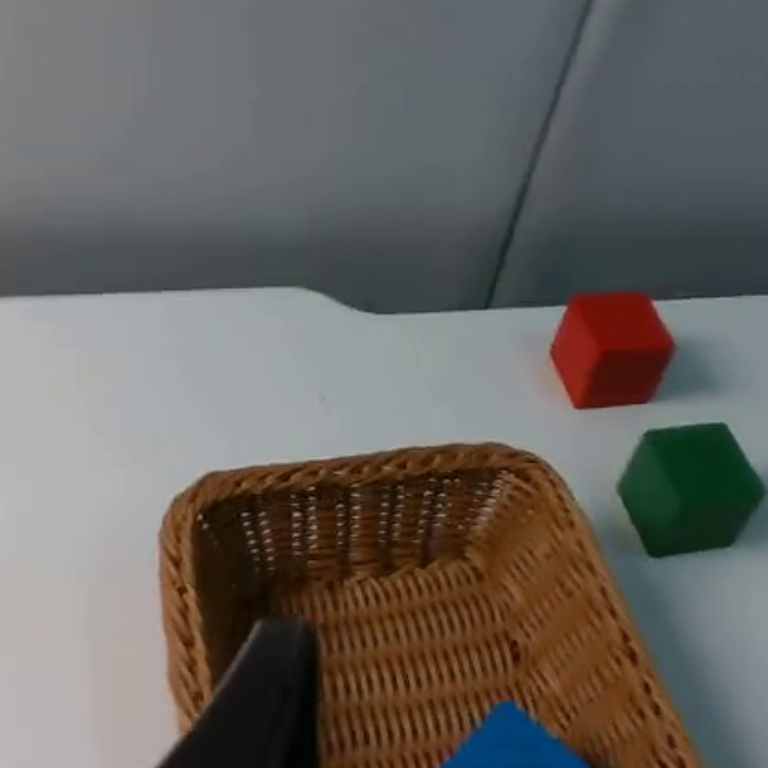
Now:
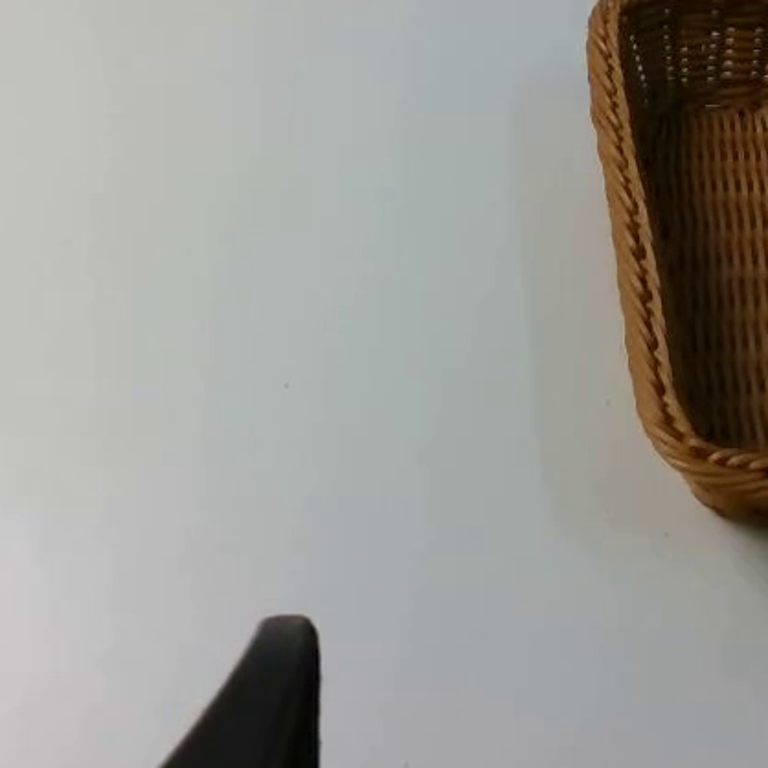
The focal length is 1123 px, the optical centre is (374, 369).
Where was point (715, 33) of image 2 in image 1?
[297, 514]
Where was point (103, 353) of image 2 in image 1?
out of view
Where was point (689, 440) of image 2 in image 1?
out of view
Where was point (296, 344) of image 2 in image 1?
out of view
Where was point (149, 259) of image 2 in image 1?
out of view
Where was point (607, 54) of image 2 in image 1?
[181, 582]
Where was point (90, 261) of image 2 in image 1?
out of view
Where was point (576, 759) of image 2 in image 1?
out of view
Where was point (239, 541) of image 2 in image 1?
out of view
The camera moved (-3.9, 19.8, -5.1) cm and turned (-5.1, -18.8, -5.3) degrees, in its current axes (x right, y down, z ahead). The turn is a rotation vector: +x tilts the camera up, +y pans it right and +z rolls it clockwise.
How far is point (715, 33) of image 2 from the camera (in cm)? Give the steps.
Match in image 1: (297, 514)
Lens distortion: small
Corrected for the turn = (297, 514) rotated by (5.1, 18.8, 5.3) degrees = (662, 425)
Parallax in y = 425 - 33 = 392 px
Pixels from centre = 425 - 369 = 56 px
Depth = (focal length × move down - pixels from centre × move ahead) / parallax = (1123 × 19.8 - 56 × (-5.1)) / 392 = (22235.4 - (-285.6)) / 392 = 22521 / 392 = 57.5 cm
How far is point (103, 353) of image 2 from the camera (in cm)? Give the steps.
Match in image 1: out of view, so can't triangulate
Estimated depth ≈ 52.5 cm
